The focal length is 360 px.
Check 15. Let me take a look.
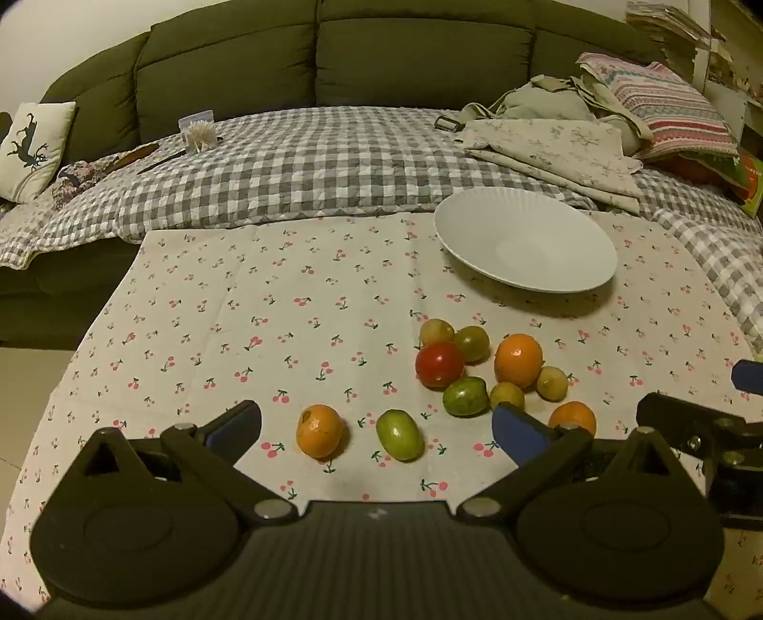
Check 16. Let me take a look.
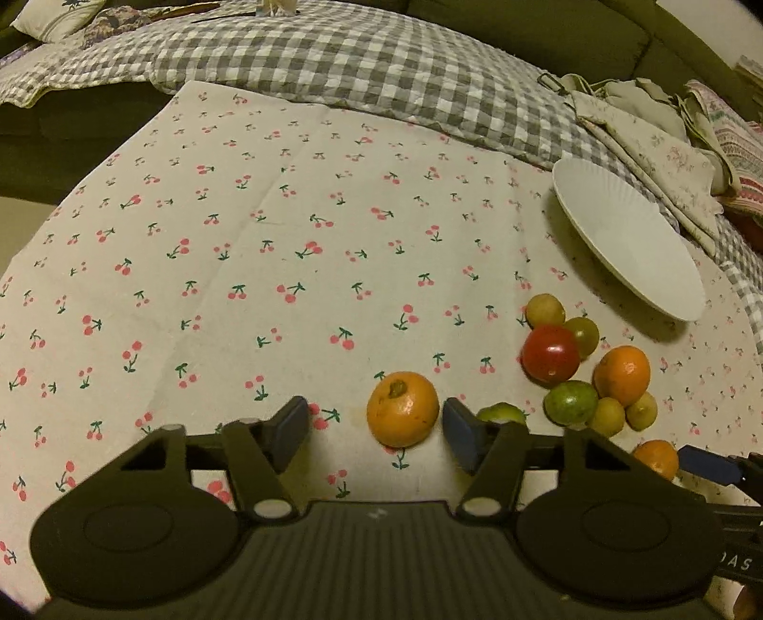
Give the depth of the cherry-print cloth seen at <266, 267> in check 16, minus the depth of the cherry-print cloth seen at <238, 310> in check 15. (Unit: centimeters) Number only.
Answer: -13.1
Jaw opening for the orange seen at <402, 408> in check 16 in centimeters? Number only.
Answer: 3.3
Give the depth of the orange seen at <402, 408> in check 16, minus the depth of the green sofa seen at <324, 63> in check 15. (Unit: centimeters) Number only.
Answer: -60.4
